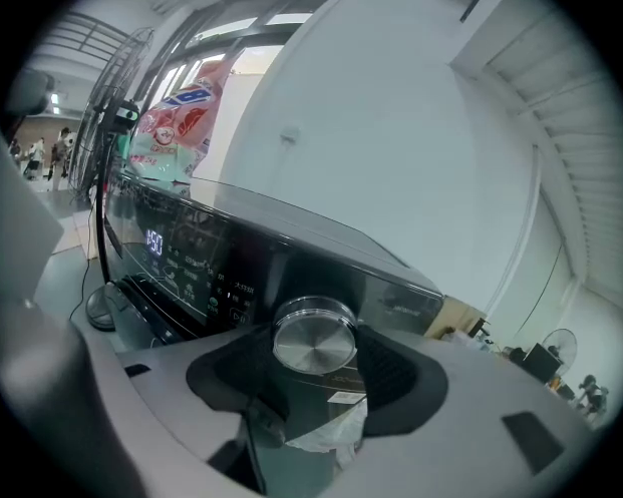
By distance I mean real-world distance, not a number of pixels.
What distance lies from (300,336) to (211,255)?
0.087 m

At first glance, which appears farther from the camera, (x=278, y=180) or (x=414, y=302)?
(x=278, y=180)

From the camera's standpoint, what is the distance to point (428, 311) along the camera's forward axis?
0.103 meters

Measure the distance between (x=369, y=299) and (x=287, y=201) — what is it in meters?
0.852

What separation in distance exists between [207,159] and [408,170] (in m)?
1.591

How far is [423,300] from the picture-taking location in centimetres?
10.1

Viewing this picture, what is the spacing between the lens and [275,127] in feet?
2.529

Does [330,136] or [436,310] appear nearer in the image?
[436,310]

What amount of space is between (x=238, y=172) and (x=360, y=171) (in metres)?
0.752

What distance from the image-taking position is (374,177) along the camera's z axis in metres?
0.768

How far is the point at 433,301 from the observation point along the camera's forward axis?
10.1cm

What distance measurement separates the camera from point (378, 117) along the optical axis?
0.674m

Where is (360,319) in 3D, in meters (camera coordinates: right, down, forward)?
(0.041, 0.058, 0.116)

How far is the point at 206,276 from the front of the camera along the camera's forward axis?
0.352 ft

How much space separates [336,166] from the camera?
30.89 inches

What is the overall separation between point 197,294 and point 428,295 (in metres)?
0.193

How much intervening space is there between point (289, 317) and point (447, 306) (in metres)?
1.342

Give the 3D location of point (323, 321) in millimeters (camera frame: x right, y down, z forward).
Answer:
(7, 45, 89)

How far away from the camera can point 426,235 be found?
79.2 cm

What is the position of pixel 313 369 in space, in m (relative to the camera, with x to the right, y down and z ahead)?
(0.001, 0.087, 0.093)
